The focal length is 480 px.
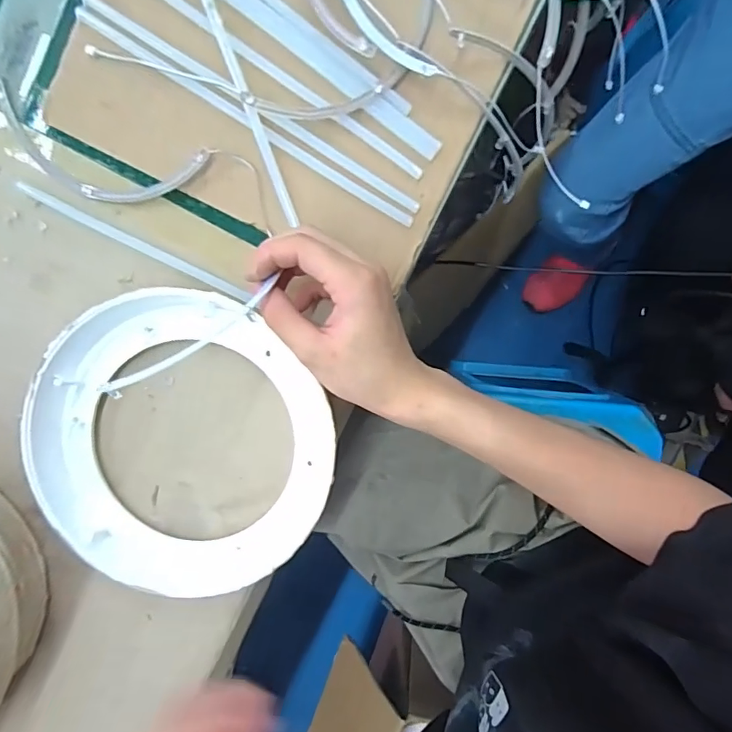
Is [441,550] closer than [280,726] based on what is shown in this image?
Yes

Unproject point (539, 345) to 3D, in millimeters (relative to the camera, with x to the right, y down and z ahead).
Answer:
(406, -41, 1090)

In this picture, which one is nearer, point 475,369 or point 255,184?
point 255,184

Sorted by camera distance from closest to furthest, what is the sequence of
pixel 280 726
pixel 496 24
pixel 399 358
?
pixel 399 358
pixel 496 24
pixel 280 726

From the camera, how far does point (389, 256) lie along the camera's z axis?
0.361 m

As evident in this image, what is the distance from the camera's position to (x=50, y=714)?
0.386 meters

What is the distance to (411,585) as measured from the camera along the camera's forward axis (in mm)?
477

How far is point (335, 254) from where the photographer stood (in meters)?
0.302

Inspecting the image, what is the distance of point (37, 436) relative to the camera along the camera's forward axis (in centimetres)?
36.6

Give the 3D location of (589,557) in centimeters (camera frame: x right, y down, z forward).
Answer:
(17.9, 15.3, 35.1)

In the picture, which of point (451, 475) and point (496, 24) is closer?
point (496, 24)

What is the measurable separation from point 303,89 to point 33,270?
0.239m

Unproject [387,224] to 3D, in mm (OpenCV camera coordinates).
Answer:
(18, -99, 363)

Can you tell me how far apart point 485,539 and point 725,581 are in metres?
0.182

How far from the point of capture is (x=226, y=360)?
37.8 centimetres

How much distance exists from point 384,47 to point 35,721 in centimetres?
57.9

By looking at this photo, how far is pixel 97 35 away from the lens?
1.272ft

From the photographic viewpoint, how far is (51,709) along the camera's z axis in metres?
0.387

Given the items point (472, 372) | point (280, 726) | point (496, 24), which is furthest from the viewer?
point (280, 726)

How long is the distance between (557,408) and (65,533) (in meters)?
0.539

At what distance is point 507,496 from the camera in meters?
0.382

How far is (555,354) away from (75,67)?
947 millimetres

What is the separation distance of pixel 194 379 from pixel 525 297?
0.866m
